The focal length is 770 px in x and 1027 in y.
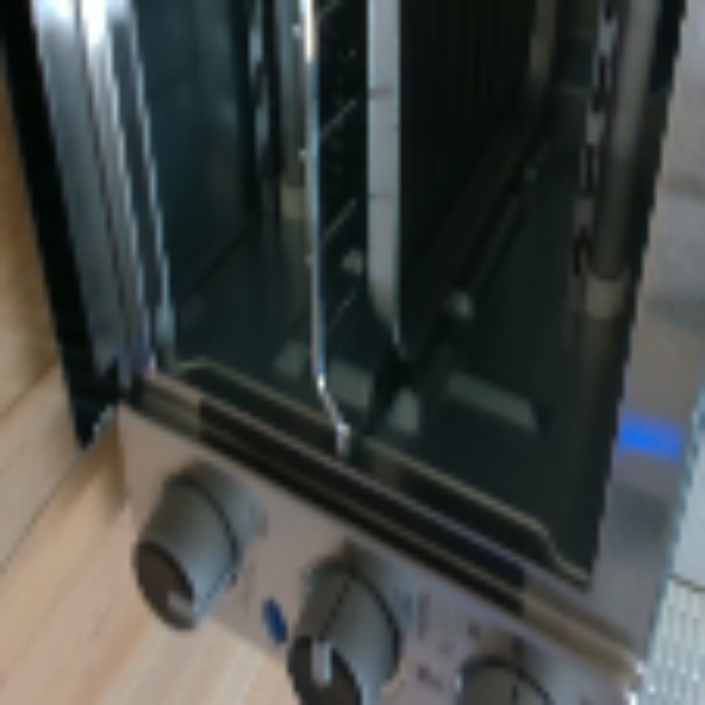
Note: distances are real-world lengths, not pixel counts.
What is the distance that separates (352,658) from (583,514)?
0.082m

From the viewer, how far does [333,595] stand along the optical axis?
259 millimetres

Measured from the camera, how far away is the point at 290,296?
1.024 feet

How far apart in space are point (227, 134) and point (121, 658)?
187 mm

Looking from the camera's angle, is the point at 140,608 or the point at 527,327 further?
the point at 140,608

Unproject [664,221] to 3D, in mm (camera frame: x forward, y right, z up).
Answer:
(177, 72, 23)

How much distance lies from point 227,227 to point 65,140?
0.313ft

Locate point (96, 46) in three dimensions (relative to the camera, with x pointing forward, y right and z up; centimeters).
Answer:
(24.3, -8.0, 7.1)

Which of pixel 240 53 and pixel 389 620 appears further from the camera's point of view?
pixel 240 53

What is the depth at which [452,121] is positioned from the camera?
296 millimetres

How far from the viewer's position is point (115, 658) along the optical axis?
357 mm

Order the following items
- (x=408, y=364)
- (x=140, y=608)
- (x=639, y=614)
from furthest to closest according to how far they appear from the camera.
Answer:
1. (x=140, y=608)
2. (x=408, y=364)
3. (x=639, y=614)

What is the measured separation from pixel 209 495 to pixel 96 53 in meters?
0.121

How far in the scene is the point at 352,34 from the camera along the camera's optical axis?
22.0 centimetres

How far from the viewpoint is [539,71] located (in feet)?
1.300

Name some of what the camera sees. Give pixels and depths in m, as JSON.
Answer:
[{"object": "oven", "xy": [433, 271], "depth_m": 0.301}]

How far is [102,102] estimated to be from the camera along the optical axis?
250 mm

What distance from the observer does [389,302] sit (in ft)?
0.862
